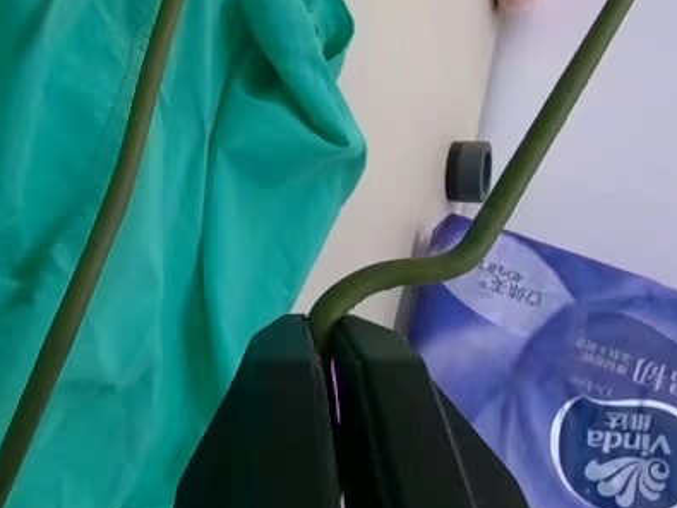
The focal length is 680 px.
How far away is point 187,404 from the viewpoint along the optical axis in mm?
268

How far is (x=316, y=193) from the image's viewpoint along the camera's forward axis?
31.5cm

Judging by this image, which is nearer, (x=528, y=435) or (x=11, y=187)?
(x=11, y=187)

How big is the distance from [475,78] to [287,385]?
2.430 ft

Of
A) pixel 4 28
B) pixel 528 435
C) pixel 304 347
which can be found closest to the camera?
pixel 304 347

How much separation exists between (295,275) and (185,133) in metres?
0.102

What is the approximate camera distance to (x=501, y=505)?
2.64 inches

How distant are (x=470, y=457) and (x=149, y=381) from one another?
0.593ft

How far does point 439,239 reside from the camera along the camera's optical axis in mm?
595

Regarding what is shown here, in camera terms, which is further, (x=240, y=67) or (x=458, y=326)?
(x=458, y=326)

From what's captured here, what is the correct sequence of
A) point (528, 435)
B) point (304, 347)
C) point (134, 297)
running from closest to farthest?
1. point (304, 347)
2. point (134, 297)
3. point (528, 435)

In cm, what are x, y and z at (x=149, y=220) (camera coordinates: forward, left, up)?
(21.8, 6.2, 1.1)

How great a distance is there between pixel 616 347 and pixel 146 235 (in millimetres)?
470

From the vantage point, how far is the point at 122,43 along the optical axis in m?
0.195

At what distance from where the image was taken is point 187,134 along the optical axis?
0.808ft

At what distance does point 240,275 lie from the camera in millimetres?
288

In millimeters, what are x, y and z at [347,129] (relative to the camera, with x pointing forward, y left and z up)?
(298, -3, 53)

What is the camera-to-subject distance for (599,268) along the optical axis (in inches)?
23.71

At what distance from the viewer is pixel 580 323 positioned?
58.1 centimetres

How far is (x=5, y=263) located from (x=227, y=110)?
0.127 m

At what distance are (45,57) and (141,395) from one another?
0.395 feet

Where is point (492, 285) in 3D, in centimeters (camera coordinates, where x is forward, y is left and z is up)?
(57.7, -12.5, -2.7)

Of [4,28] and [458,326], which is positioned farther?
[458,326]
